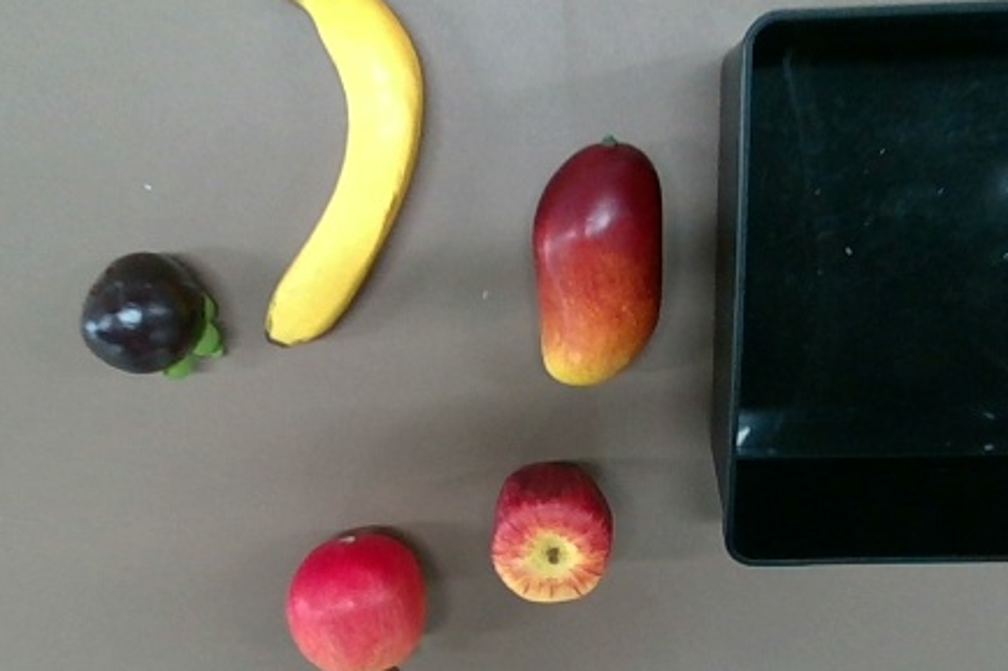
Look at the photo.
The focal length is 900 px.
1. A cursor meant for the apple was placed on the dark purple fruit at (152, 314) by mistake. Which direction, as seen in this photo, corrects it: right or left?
right
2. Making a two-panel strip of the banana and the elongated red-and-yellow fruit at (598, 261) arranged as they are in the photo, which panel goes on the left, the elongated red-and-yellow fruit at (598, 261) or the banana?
the banana
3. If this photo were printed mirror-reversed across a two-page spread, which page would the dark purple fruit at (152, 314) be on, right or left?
right
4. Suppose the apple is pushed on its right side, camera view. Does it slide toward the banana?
yes
